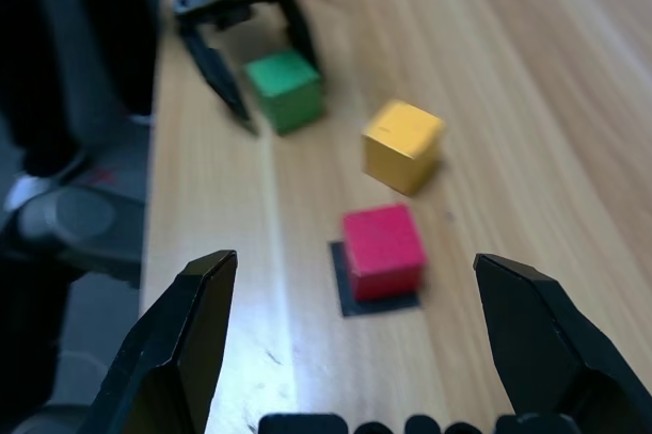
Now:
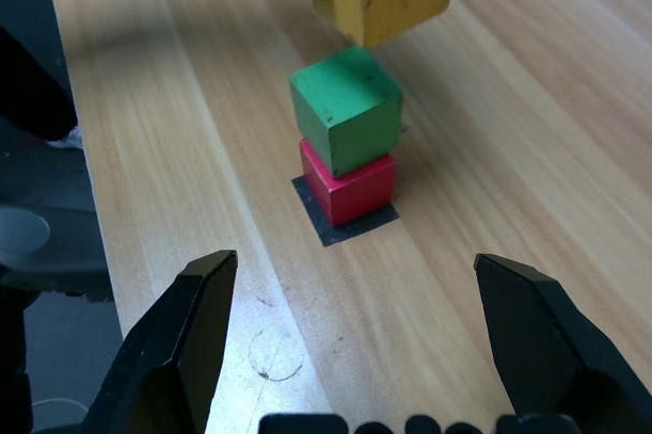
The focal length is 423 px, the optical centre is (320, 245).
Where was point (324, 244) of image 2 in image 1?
[343, 315]
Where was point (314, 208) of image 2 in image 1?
[343, 277]
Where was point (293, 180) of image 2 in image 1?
[332, 245]
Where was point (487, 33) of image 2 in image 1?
[560, 137]
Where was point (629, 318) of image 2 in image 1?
out of view
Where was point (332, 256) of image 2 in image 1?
[346, 329]
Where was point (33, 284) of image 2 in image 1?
[85, 264]
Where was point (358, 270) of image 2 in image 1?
[367, 350]
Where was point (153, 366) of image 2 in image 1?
on the gripper
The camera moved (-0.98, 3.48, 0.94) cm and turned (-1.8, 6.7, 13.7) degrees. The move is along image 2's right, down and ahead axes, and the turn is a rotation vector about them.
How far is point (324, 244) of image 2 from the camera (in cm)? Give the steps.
In image 1: (343, 315)
Lens distortion: small
Corrected for the turn = (343, 315) rotated by (1.8, -6.7, -13.7) degrees = (308, 300)
Disparity in y = 300 - 244 = 56 px
Pixels from centre = 300 - 245 = 55 px
Depth = (focal length * move down - pixels from centre * move ahead) / disparity = (423 * 3.48 - 55 * 0.94) / 56 = (1472.04 - 51.7) / 56 = 1420.34 / 56 = 25.4 cm
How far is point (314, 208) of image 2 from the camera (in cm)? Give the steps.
In image 1: (343, 277)
Lens distortion: small
Corrected for the turn = (343, 277) rotated by (1.8, -6.7, -13.7) degrees = (299, 263)
Disparity in y = 263 - 208 = 55 px
Pixels from centre = 263 - 245 = 18 px
Depth = (focal length * move down - pixels from centre * move ahead) / disparity = (423 * 3.48 - 18 * 0.94) / 55 = (1472.04 - 16.92) / 55 = 1455.12 / 55 = 26.5 cm
